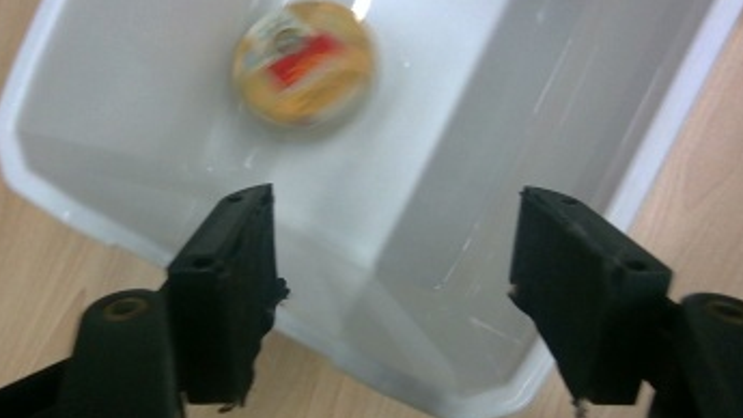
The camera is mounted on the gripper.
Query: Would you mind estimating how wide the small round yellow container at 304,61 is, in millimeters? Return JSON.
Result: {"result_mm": 74}
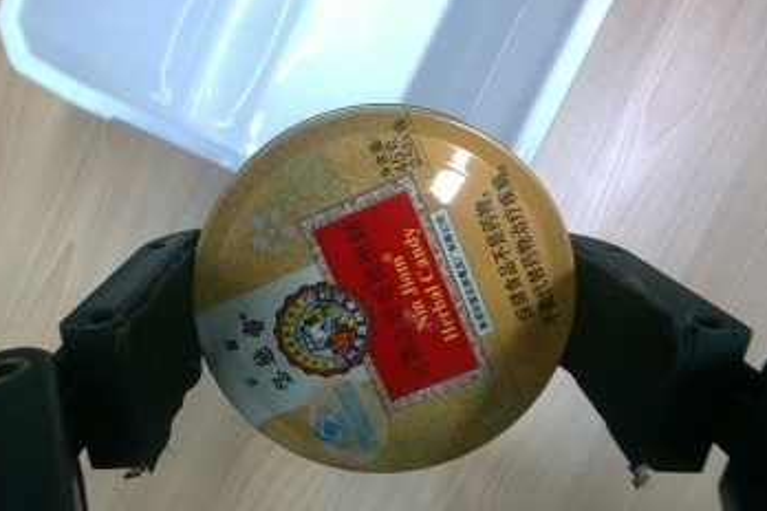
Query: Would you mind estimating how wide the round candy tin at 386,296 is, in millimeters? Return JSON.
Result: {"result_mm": 68}
